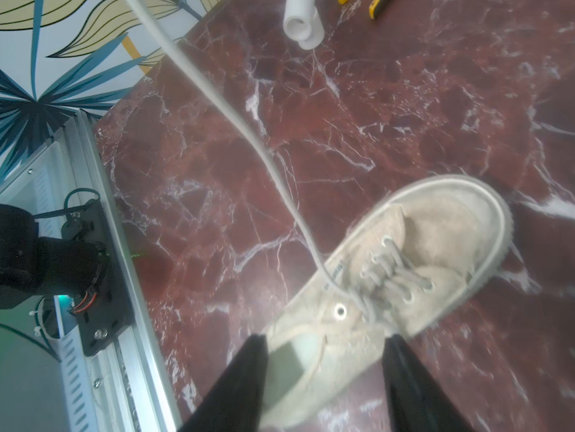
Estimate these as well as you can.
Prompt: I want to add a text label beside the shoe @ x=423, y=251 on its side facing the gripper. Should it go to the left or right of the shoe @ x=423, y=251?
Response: left

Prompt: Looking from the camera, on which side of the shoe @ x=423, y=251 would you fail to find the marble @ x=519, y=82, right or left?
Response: left

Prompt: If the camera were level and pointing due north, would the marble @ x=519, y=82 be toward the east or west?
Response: east

